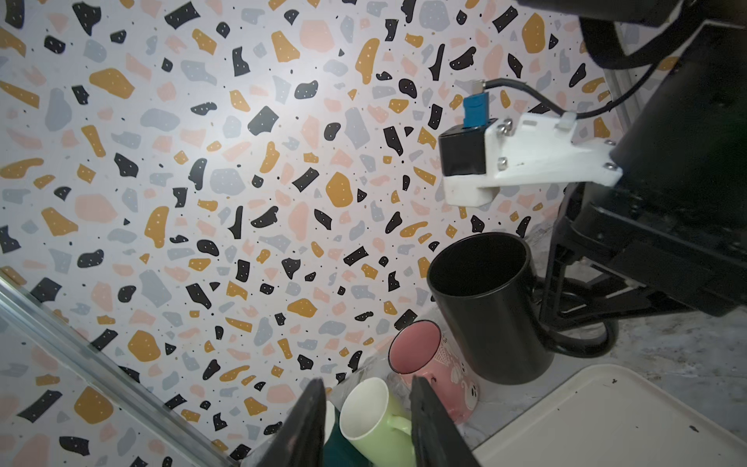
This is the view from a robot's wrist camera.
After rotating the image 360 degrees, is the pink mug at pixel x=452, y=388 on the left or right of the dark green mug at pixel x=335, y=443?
right
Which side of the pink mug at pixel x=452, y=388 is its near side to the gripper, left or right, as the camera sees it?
left
